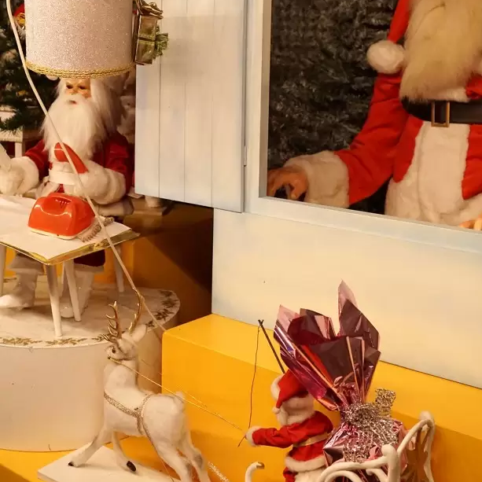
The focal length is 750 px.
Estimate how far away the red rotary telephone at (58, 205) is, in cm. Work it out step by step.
Edge pixels: (77, 156), (36, 232)
Actual size across the view ≈ 16.8 cm
Size in the image = √((77 - 36)² + (232 - 156)²) = 86 px
Depth = focal length × actual size / size in the image = 750 × 16.8 / 86 = 146.5 cm
